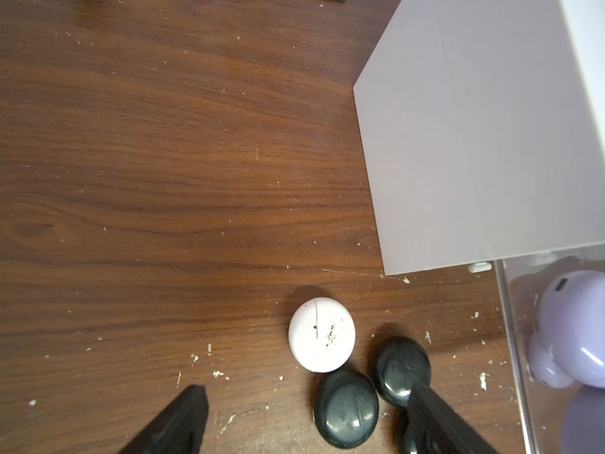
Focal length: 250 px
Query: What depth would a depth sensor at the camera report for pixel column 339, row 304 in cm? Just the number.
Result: 18.5
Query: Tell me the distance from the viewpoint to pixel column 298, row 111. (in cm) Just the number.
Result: 22.8
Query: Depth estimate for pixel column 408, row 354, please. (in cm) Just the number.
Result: 18.8
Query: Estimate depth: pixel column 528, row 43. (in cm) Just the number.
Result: 10.7
